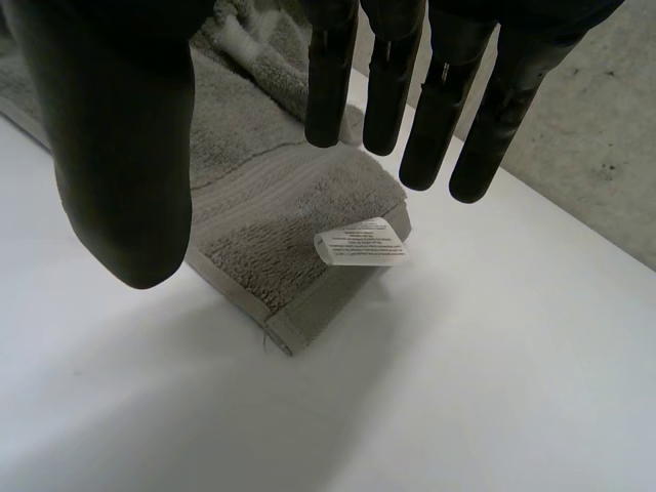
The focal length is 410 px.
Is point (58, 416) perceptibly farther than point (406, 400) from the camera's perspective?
No

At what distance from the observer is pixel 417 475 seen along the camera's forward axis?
0.150m

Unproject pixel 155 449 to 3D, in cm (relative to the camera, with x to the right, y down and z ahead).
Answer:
(-5.0, 6.1, 11.7)

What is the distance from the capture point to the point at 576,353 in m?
0.259

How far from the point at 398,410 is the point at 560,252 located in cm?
32.1

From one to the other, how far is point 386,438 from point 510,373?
95 millimetres

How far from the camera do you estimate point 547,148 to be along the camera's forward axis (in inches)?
22.24

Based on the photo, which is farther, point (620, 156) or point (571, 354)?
point (620, 156)

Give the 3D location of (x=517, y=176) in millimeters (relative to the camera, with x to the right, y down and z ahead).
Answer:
(284, -97, 593)

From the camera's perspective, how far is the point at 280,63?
0.285m

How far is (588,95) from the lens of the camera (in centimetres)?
52.3

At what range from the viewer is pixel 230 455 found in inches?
4.90

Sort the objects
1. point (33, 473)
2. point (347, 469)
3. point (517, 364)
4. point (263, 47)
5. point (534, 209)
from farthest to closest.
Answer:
1. point (534, 209)
2. point (263, 47)
3. point (517, 364)
4. point (347, 469)
5. point (33, 473)

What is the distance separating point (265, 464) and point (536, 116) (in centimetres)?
59.6

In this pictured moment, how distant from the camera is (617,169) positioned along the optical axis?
20.54 inches

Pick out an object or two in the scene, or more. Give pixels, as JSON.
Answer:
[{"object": "tag", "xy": [361, 244]}]

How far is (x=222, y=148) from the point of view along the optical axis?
0.796 feet

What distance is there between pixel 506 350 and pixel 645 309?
0.839 ft
